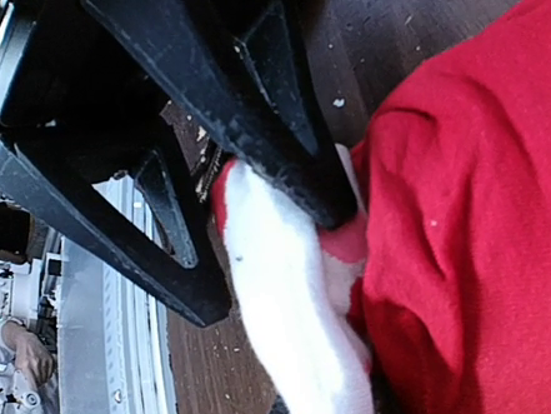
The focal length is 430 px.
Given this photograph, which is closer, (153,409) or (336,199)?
(336,199)

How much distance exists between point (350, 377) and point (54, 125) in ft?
0.35

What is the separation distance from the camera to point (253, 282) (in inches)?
3.52

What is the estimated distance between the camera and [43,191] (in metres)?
0.10

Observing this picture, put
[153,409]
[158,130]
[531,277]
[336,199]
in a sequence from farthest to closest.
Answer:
[153,409] → [158,130] → [336,199] → [531,277]

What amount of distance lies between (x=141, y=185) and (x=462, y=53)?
110 mm

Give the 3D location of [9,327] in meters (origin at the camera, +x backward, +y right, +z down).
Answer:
(-0.856, -0.637, 0.293)

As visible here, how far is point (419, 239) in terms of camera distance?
76mm

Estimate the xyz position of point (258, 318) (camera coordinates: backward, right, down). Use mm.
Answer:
(-85, -4, 23)

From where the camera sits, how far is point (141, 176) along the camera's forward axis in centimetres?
14.3

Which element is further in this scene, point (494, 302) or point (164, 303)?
point (164, 303)

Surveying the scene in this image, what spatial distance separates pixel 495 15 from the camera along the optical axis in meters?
0.08

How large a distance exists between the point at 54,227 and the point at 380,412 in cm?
9.4

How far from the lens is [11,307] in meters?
0.87

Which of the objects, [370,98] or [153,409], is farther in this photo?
[153,409]

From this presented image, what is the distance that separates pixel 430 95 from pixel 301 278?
0.149 feet

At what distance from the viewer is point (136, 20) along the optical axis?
0.07 meters

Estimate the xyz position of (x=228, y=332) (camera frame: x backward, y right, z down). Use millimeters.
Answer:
(-163, -19, 49)

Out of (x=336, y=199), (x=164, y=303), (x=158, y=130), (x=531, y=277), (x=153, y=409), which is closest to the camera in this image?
(x=531, y=277)

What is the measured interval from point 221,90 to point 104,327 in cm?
31.2

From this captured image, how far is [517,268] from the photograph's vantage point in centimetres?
6.4

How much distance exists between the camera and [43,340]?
2.785 feet

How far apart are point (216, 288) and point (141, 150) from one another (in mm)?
53
